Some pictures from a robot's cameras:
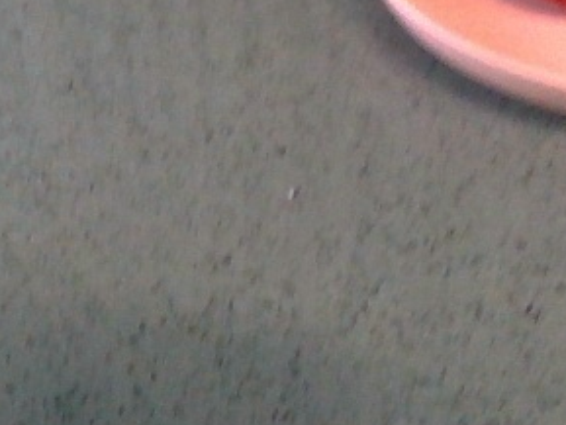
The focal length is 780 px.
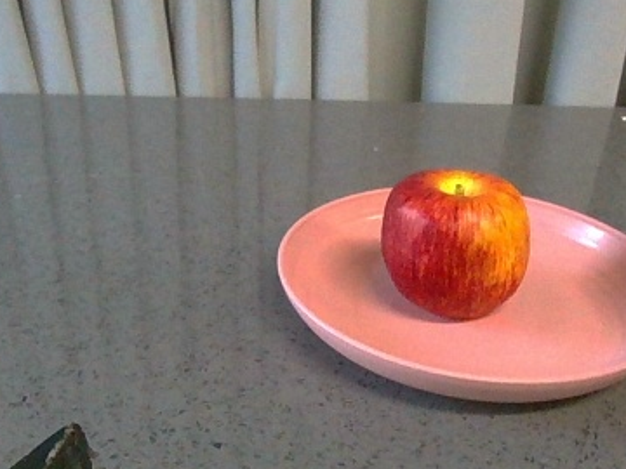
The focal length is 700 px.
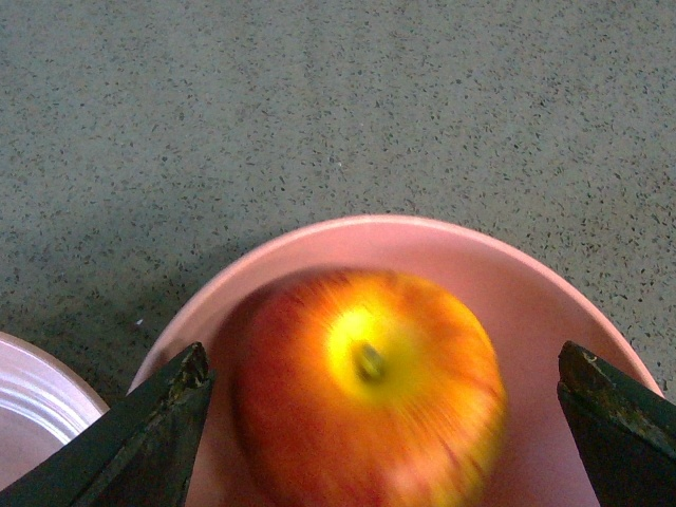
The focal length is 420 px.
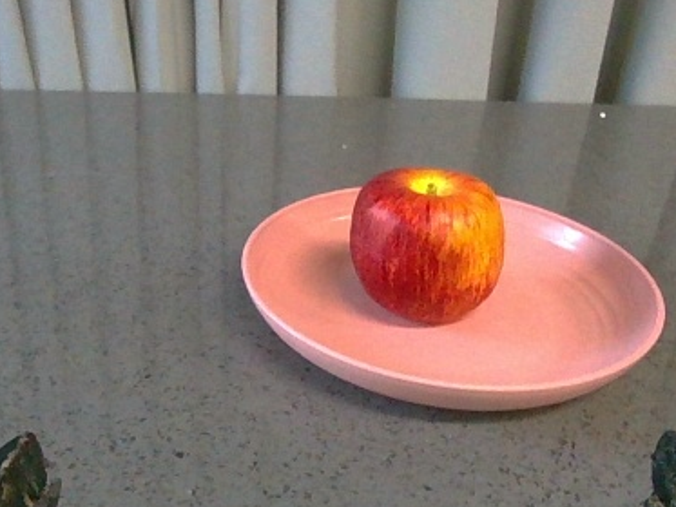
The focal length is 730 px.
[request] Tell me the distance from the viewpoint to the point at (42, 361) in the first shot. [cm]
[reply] roughly 21.0 cm
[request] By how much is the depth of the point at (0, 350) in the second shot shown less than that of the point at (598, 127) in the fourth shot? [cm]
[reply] 37.4 cm
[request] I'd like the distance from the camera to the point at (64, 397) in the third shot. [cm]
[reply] roughly 12.8 cm
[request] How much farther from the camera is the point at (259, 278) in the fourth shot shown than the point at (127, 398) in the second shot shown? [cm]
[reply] 5.3 cm
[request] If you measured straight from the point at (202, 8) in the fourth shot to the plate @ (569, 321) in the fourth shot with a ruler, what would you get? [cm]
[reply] roughly 48.7 cm
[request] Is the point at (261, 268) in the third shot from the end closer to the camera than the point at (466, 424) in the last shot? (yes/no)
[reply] no
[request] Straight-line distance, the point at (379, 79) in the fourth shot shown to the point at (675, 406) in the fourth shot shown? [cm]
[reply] roughly 52.8 cm
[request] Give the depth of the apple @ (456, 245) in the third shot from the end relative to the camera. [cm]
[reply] roughly 31.0 cm
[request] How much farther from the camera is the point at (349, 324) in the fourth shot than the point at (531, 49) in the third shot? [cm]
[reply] 9.4 cm
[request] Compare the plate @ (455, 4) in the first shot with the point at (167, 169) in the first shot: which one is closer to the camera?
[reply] the point at (167, 169) in the first shot
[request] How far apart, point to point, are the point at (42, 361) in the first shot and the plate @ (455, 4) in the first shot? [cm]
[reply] roughly 20.9 cm
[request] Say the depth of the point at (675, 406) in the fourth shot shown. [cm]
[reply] roughly 31.4 cm
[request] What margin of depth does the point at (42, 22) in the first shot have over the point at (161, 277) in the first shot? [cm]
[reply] roughly 9.2 cm
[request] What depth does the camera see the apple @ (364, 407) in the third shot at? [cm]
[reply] roughly 9.2 cm
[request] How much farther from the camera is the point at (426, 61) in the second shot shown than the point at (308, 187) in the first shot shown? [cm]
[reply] 49.3 cm
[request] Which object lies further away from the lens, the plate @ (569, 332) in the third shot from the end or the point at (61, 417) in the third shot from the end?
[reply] the plate @ (569, 332) in the third shot from the end
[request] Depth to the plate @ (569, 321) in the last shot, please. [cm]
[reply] roughly 35.4 cm
